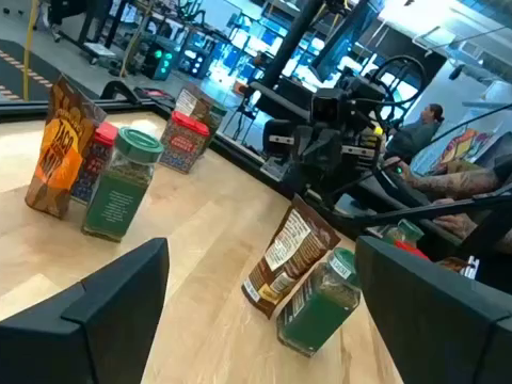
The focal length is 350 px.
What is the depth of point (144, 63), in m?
4.894
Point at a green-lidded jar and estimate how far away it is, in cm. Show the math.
Location: (124, 180)
Edges: (100, 235), (144, 133)
Span in pixels = √((144 - 100)² + (235 - 133)²) = 111 px
True span ≈ 10.7 cm
Depth = focal length · true span / span in pixels = 350 · 10.7 / 111 = 33.7 cm
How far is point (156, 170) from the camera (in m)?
0.536
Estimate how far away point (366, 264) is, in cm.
9.9
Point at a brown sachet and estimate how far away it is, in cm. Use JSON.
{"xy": [304, 238], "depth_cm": 34.3}
